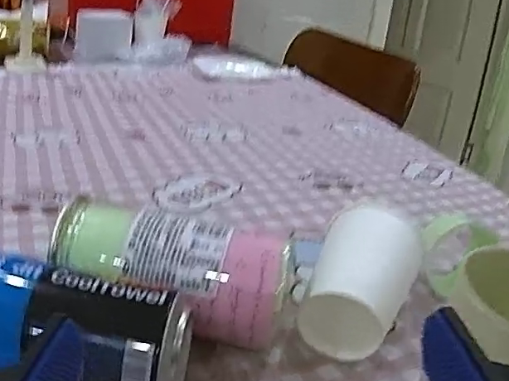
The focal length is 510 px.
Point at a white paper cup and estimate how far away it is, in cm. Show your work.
Pixel: (371, 254)
Edge pixels: (315, 265), (405, 301)
Apparent size = sqrt((405 - 315)**2 + (301 - 265)**2) = 97 px
Physical size ~ 5.9 cm
Depth = focal length * physical size / apparent size = 510 * 5.9 / 97 = 31.0 cm
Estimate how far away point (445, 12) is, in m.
2.25
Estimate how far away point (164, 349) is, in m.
0.21
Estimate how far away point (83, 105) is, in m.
0.68
